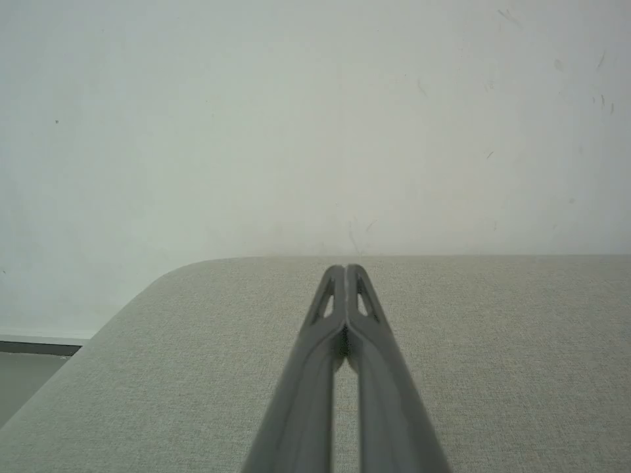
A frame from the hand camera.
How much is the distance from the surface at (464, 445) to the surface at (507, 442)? roughly 0.029 meters
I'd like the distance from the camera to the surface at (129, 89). About 0.549 meters from the camera.
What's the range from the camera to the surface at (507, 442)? Roughly 0.202 meters from the viewpoint.
